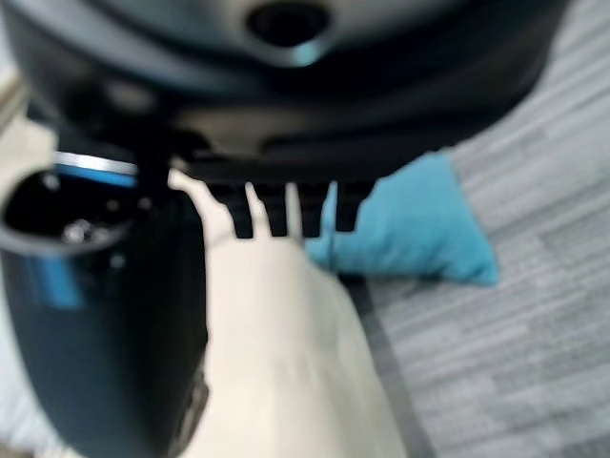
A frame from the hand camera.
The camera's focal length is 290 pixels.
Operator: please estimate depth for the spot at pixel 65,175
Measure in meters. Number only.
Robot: 0.068
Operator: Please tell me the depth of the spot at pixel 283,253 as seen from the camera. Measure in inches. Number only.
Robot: 17.7
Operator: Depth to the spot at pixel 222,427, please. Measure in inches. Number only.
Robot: 11.9
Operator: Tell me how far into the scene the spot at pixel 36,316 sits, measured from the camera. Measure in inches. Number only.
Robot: 2.6
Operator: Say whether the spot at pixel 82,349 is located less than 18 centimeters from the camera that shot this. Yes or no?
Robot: Yes
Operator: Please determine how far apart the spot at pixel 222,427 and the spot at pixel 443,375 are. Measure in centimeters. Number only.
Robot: 40.7
